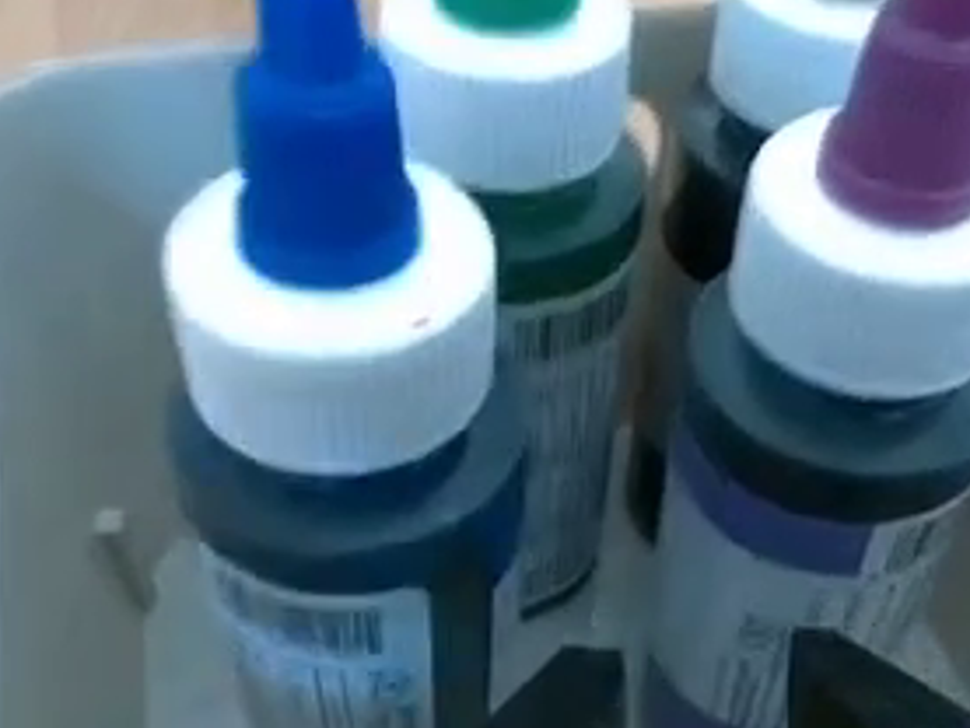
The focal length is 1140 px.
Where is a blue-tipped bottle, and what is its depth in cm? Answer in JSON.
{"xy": [348, 421], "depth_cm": 9.4}
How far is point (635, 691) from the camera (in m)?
0.18
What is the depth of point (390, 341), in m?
0.09
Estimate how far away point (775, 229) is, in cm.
9.9
